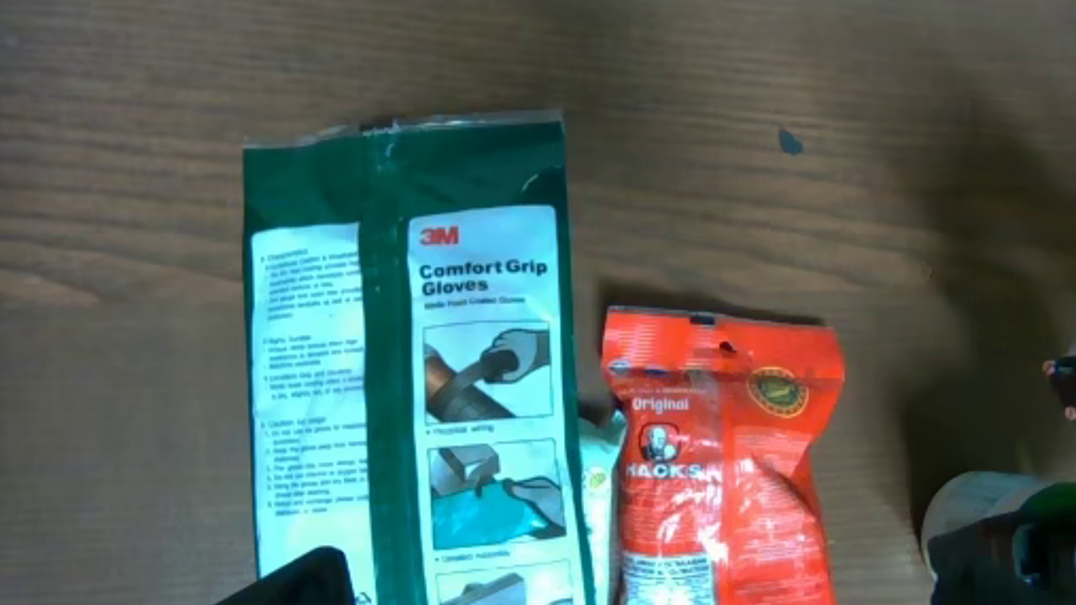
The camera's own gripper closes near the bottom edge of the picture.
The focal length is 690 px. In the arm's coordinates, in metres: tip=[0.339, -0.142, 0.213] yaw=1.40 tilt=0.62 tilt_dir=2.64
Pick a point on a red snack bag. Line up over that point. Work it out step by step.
Red snack bag: pixel (726, 383)
Where the gripper would land: (532, 486)
Offset right in the image ≈ 0.084 m
Offset up in the image ≈ 0.043 m
Image right, in the arm's axes = (cos(yaw), sin(yaw)) = (cos(1.40), sin(1.40)) = (0.170, 0.985)
Image up, in the arm's axes = (-sin(yaw), cos(yaw)) = (-0.985, 0.170)
Move = offset right · image right + offset up · image up = 0.084 · (0.170, 0.985) + 0.043 · (-0.985, 0.170) = (-0.028, 0.090) m
New position = tip + move = (0.339, -0.142) + (-0.028, 0.090) = (0.311, -0.052) m
Length of the move = √((-0.028)² + 0.090²) = 0.094 m
Lined up already (within 0.02 m)? 0.094 ≥ 0.02, so no
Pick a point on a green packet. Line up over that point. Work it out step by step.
Green packet: pixel (406, 215)
Where the gripper would land: (532, 486)
Offset right in the image ≈ -0.053 m
Offset up in the image ≈ 0.109 m
Image right, in the arm's axes = (cos(yaw), sin(yaw)) = (cos(1.40), sin(1.40)) = (0.170, 0.985)
Image up, in the arm's axes = (-sin(yaw), cos(yaw)) = (-0.985, 0.170)
Move = offset right · image right + offset up · image up = -0.053 · (0.170, 0.985) + 0.109 · (-0.985, 0.170) = (-0.116, -0.034) m
New position = tip + move = (0.339, -0.142) + (-0.116, -0.034) = (0.223, -0.176) m
Length of the move = √((-0.116)² + (-0.034)²) = 0.121 m
Lined up already (within 0.02 m)? 0.121 ≥ 0.02, so no
